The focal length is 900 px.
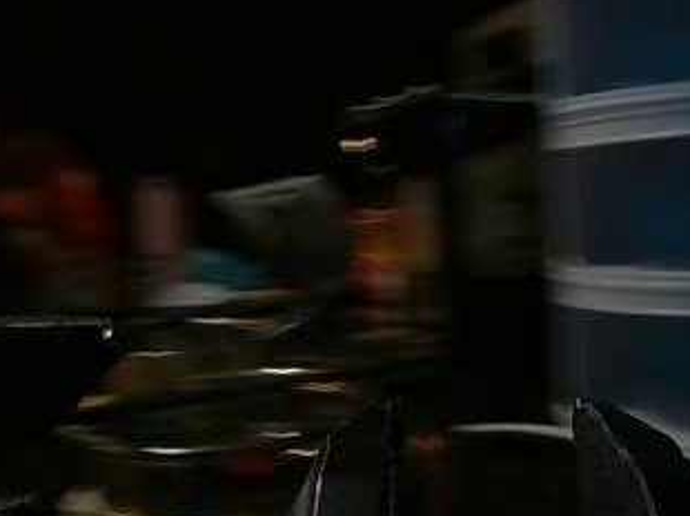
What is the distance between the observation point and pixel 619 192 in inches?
21.50

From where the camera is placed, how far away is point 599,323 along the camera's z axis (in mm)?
556

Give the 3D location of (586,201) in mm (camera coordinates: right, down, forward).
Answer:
(153, -37, 559)

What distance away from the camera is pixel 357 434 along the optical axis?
0.320 feet

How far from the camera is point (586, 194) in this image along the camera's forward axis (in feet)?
1.830

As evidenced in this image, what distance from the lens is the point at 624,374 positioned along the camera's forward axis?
0.556 meters

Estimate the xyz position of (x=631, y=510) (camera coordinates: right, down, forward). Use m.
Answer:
(0.028, 0.025, 0.086)

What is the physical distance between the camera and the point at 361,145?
787 mm

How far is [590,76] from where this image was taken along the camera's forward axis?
1.832ft

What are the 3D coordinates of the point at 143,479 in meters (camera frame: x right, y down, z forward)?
(-0.108, 0.118, 0.486)

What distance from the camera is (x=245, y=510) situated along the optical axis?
46.3cm

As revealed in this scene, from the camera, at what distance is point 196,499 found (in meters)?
0.469

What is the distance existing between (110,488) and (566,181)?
0.330 metres
